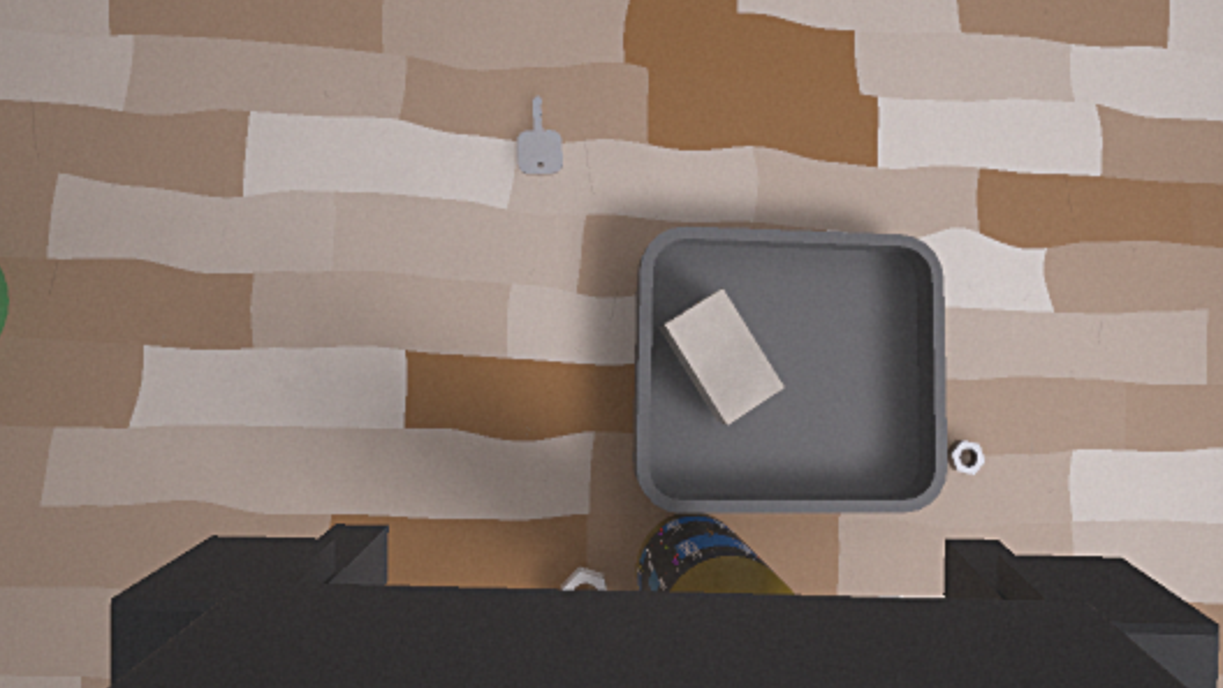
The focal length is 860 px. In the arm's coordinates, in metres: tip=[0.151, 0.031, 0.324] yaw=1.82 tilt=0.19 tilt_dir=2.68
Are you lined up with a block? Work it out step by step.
Block: at (721, 357)
Spot straight below the gripper: (596, 426)
Offset right in the image ≈ 0.070 m
Offset up in the image ≈ 0.043 m
Image right, in the arm's axes = (cos(yaw), sin(yaw)) = (cos(1.82), sin(1.82)) = (-0.247, 0.969)
Image up, in the arm's axes = (-sin(yaw), cos(yaw)) = (-0.969, -0.247)
Move = offset right * image right + offset up * image up = 0.070 * (-0.247, 0.969) + 0.043 * (-0.969, -0.247) = (-0.059, 0.057) m
New position = tip + move = (0.151, 0.031) + (-0.059, 0.057) = (0.092, 0.088) m
Length of the move = sqrt((-0.059)^2 + 0.057^2) = 0.082 m
Lined up (within 0.02 m)? 0.082 >= 0.02, so no
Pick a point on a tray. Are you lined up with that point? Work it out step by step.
Tray: at (830, 360)
Spot straight below the gripper: (596, 426)
Offset right in the image ≈ 0.146 m
Offset up in the image ≈ 0.044 m
Image right, in the arm's axes = (cos(yaw), sin(yaw)) = (cos(1.82), sin(1.82)) = (-0.247, 0.969)
Image up, in the arm's axes = (-sin(yaw), cos(yaw)) = (-0.969, -0.247)
Move = offset right * image right + offset up * image up = 0.146 * (-0.247, 0.969) + 0.044 * (-0.969, -0.247) = (-0.079, 0.131) m
New position = tip + move = (0.151, 0.031) + (-0.079, 0.131) = (0.072, 0.162) m
Length of the move = sqrt((-0.079)^2 + 0.131^2) = 0.153 m
Lined up (within 0.02 m)? 0.153 >= 0.02, so no
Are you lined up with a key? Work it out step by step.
Key: at (540, 147)
Spot straight below the gripper: (596, 426)
Offset right in the image ≈ -0.042 m
Offset up in the image ≈ 0.172 m
Image right, in the arm's axes = (cos(yaw), sin(yaw)) = (cos(1.82), sin(1.82)) = (-0.247, 0.969)
Image up, in the arm's axes = (-sin(yaw), cos(yaw)) = (-0.969, -0.247)
Move = offset right * image right + offset up * image up = -0.042 * (-0.247, 0.969) + 0.172 * (-0.969, -0.247) = (-0.156, -0.083) m
New position = tip + move = (0.151, 0.031) + (-0.156, -0.083) = (-0.005, -0.052) m
Length of the move = sqrt((-0.156)^2 + (-0.083)^2) = 0.177 m
Lined up (within 0.02 m)? 0.177 >= 0.02, so no
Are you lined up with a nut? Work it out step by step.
Nut: at (973, 457)
Spot straight below the gripper: (596, 426)
Offset right in the image ≈ 0.241 m
Offset up in the image ≈ -0.015 m
Image right, in the arm's axes = (cos(yaw), sin(yaw)) = (cos(1.82), sin(1.82)) = (-0.247, 0.969)
Image up, in the arm's axes = (-sin(yaw), cos(yaw)) = (-0.969, -0.247)
Move = offset right * image right + offset up * image up = 0.241 * (-0.247, 0.969) + (-0.015) * (-0.969, -0.247) = (-0.045, 0.237) m
New position = tip + move = (0.151, 0.031) + (-0.045, 0.237) = (0.106, 0.268) m
Length of the move = sqrt((-0.045)^2 + 0.237^2) = 0.241 m
Lined up (within 0.02 m)? 0.241 >= 0.02, so no
